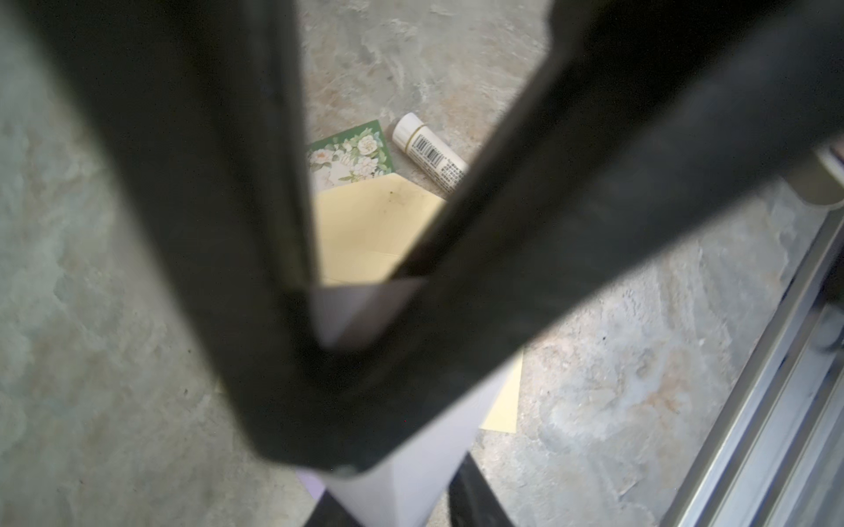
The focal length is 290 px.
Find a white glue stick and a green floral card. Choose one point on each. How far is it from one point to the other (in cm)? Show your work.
White glue stick: at (414, 138), depth ≈ 22.8 cm
Green floral card: at (347, 158), depth ≈ 23.5 cm
Gap in the image plane ≈ 5.5 cm
Depth gap = 23.5 − 22.8 = 0.7 cm
Total distance = √(gap in the image plane² + depth gap²) = √(5.5² + 0.7²) = 5.5 cm
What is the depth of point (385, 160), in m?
0.233
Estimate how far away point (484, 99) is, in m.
0.258
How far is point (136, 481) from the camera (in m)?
0.212
